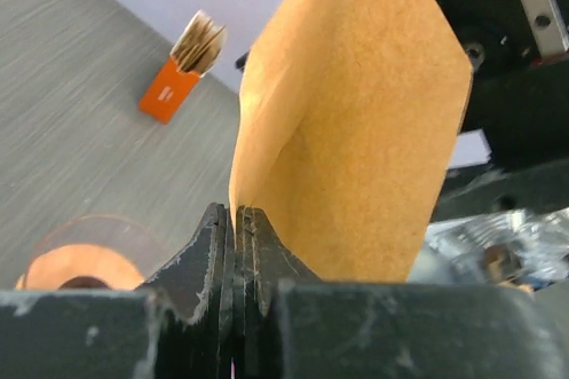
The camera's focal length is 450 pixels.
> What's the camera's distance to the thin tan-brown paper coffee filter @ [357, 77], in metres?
0.140 m.
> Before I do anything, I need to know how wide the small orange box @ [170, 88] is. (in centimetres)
5.3 cm.
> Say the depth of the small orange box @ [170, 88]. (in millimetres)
675 mm.
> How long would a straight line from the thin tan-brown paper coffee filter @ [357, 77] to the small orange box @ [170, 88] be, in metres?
0.560 m.
